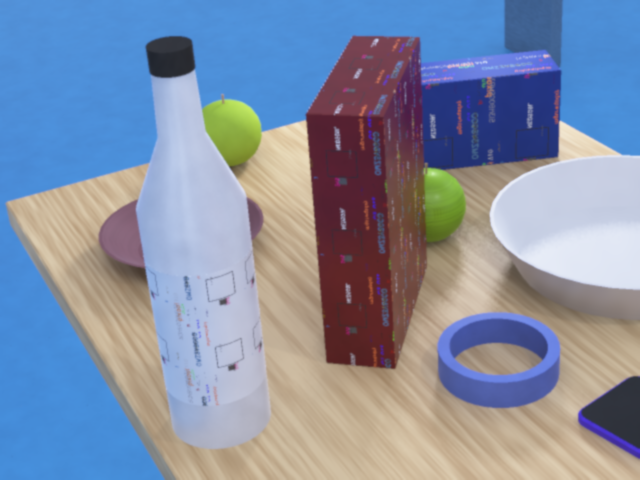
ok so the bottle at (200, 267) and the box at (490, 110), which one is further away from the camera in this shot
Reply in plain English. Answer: It's the box.
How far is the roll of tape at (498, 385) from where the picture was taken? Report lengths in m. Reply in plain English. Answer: Looks like 0.886 m.
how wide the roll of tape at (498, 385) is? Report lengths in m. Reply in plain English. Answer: 0.091 m, roughly.
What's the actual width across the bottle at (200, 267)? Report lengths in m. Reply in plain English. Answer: My estimate is 0.074 m.
